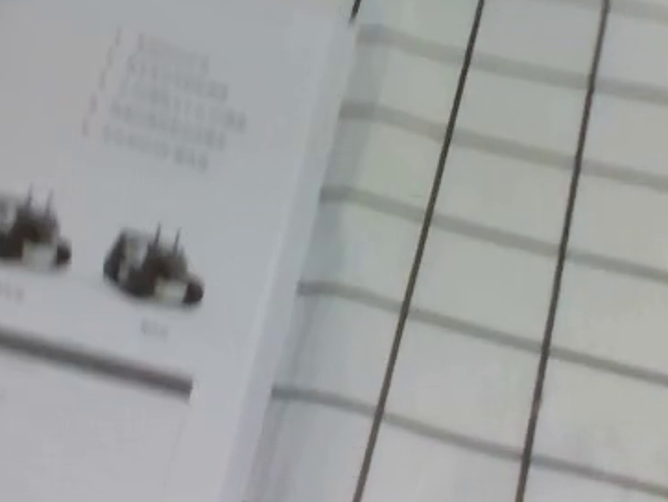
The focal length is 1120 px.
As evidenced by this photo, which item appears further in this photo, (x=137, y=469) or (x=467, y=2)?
(x=467, y=2)

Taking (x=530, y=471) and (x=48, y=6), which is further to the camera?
(x=48, y=6)

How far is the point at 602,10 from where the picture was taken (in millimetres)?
449

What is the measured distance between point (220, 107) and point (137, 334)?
95 mm

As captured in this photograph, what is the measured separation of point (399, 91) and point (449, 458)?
14.7cm

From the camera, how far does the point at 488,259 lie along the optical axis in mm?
386

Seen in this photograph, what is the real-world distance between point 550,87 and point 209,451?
0.631 ft

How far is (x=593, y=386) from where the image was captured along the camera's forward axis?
0.363 metres

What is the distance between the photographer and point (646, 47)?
440 millimetres

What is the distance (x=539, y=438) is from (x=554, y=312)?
0.046m

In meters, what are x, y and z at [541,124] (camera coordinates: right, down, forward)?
(0.078, -0.047, 0.418)

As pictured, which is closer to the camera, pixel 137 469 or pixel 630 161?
pixel 137 469

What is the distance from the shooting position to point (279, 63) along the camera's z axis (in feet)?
1.382

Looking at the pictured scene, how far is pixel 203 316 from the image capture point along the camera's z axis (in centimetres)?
36.3

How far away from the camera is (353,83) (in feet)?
1.390

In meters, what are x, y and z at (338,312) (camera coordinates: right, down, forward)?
(0.002, 0.021, 0.371)

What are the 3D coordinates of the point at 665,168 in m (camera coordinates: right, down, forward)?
(0.122, -0.030, 0.410)

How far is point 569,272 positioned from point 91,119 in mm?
173

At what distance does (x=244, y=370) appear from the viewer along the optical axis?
14.11 inches

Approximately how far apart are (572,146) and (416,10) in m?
0.086

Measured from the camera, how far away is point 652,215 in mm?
399
